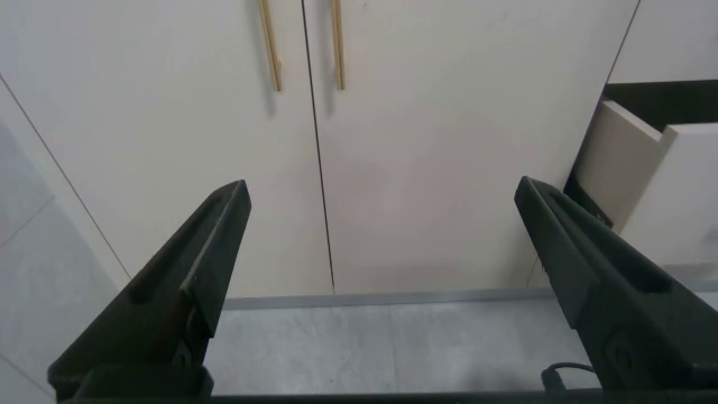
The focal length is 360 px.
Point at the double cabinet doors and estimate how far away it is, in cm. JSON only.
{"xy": [325, 146], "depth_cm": 52.9}
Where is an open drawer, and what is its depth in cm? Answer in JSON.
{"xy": [640, 146], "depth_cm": 44.6}
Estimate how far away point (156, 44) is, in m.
0.428
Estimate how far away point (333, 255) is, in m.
0.675
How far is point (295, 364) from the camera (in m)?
0.742
